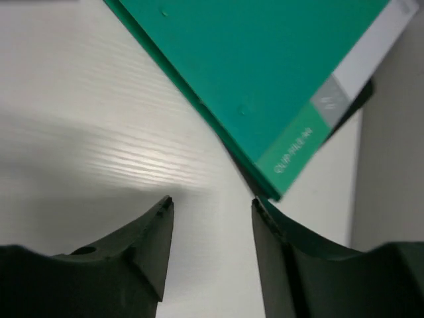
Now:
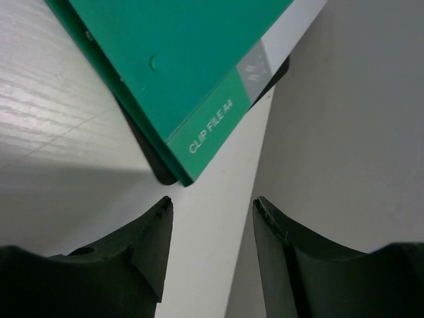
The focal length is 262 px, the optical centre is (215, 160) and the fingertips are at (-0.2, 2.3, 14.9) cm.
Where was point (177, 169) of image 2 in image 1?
[268, 186]
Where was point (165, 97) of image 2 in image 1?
[251, 133]
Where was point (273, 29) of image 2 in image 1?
[343, 62]
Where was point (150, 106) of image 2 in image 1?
[240, 141]
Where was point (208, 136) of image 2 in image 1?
[291, 158]
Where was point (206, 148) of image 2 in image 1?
[290, 168]
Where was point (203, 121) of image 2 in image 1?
[284, 147]
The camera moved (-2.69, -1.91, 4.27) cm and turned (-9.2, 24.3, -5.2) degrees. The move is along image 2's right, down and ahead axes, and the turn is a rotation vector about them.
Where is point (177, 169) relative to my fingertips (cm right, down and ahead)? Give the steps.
In image 1: (268, 186)
Lens distortion: small
Without the rotation = (268, 186) rotated by (9.2, -24.3, 5.2) degrees = (154, 143)
Shift in y = 143 - 169 = -26 px
Pixels from centre = 143 - 160 = -17 px
Depth = (focal length × move down - pixels from centre × move ahead) / shift = (262 × (-1.91) - (-17) × 4.27) / (-26) = (-500.42 - (-72.59)) / (-26) = -427.83 / (-26) = 16.5 cm
Right of the camera = (x - centre x) × depth / focal length = (177 - 215) × 16.5 / 262 = -2.4 cm
Down from the camera = (y - centre y) × depth / focal length = (169 - 160) × 16.5 / 262 = 0.6 cm
From the fingertips = (right, down, depth) - fingertips = (-2.4, 0.6, 16.5) - (-0.2, 2.3, 14.9) = (-2.2, -1.7, 1.6) cm
Between the fingers? no
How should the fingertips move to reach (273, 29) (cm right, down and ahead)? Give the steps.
In image 1: (343, 62)
Lens distortion: small
Without the rotation = (343, 62) rotated by (9.2, -24.3, 5.2) degrees = (237, 32)
Shift in x = 237 - 273 = -36 px
Pixels from centre = 237 - 215 = 22 px
Depth = (focal length × move right - pixels from centre × move ahead) / shift = (262 × (-2.69) - 22 × 4.27) / (-36) = (-704.78 - 93.94) / (-36) = -798.72 / (-36) = 22.2 cm
Right of the camera ≈ 5.0 cm
Down from the camera ≈ -11.3 cm
From the fingertips = (right, down, depth) - fingertips = (5.0, -11.3, 22.2) - (-0.2, 2.3, 14.9) = (5.2, -13.6, 7.3) cm
Between the fingers? no
